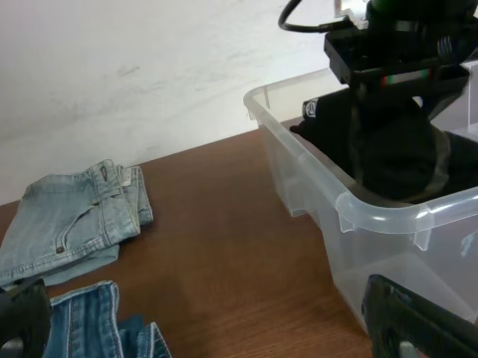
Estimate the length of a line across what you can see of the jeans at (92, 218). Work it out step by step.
Actual size ≈ 19.6 cm
Edge pixels: (2, 243), (148, 204)
Size in pixels = √((148 − 2)² + (243 − 204)²) = 151 px
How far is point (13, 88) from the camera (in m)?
0.546
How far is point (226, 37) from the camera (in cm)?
55.4
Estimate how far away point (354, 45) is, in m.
0.242
